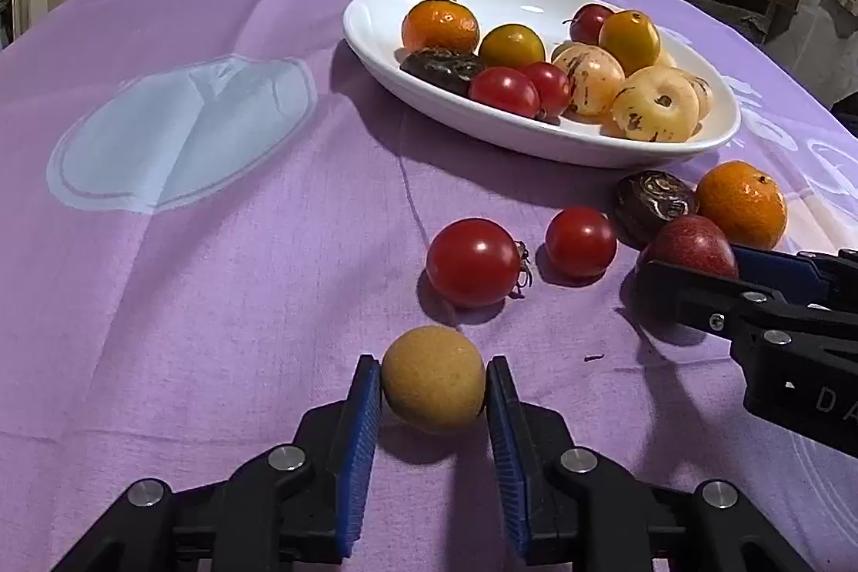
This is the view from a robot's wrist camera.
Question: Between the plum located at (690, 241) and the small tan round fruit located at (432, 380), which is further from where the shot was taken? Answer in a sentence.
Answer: The plum is further.

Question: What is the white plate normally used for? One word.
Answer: Serving

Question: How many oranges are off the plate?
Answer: Just one

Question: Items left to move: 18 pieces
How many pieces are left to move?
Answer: There are 18 pieces left to move.

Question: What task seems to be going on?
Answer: Picking up and sorting fruit

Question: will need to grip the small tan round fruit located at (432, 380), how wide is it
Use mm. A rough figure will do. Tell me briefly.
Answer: About 26 mm.

